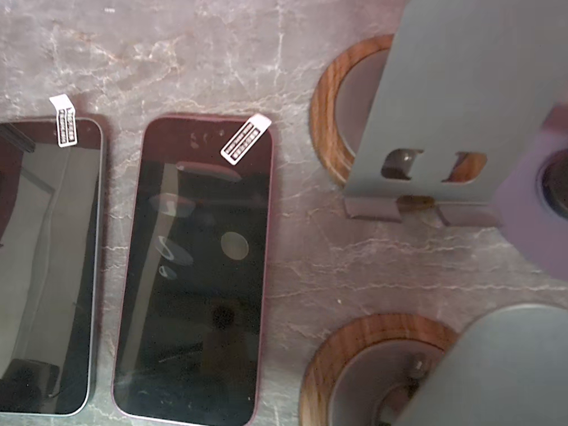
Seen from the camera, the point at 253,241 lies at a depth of 19.3 cm.
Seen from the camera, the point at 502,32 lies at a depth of 16.3 cm.
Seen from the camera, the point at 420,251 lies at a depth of 21.6 cm.
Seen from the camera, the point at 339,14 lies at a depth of 24.7 cm.
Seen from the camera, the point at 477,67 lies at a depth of 16.9 cm.
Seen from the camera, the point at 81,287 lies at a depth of 17.5 cm.
